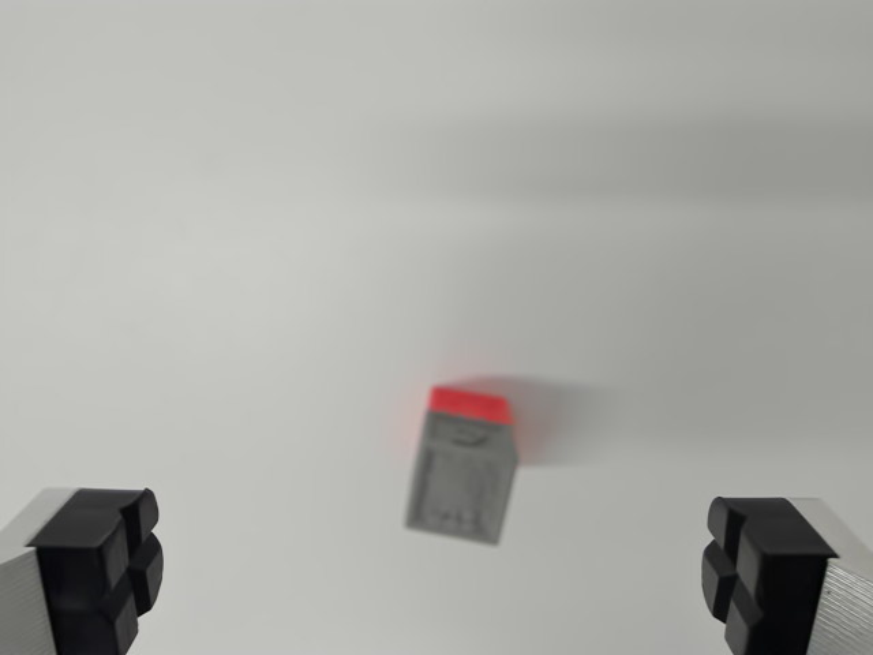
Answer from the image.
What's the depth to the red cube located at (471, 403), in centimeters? About 46.4 centimeters.
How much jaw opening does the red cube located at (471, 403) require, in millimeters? About 53 millimeters.
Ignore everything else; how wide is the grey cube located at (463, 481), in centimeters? About 5.4 centimeters.
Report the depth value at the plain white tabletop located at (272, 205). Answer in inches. About 18.1 inches.
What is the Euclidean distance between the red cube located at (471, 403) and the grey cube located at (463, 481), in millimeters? About 88 millimeters.
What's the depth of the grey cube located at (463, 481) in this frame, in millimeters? About 383 millimeters.
